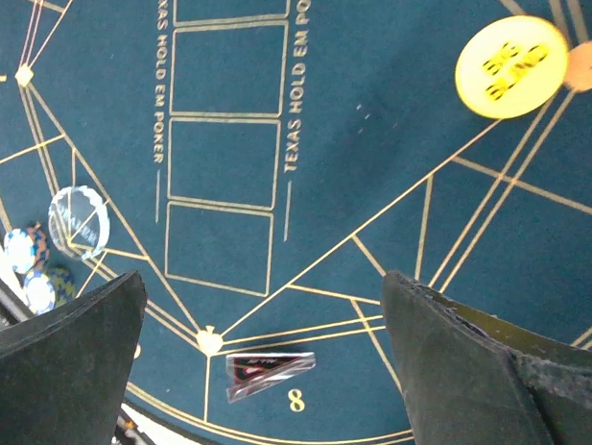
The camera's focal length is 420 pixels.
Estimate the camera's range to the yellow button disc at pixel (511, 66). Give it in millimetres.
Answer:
227 millimetres
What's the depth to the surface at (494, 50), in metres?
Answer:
0.229 metres
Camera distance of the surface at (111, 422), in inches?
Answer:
4.5 inches
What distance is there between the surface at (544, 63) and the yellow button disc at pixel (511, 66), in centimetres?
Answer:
1.5 centimetres
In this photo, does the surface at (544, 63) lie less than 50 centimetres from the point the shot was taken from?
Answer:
Yep
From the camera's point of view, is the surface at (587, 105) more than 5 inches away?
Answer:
Yep
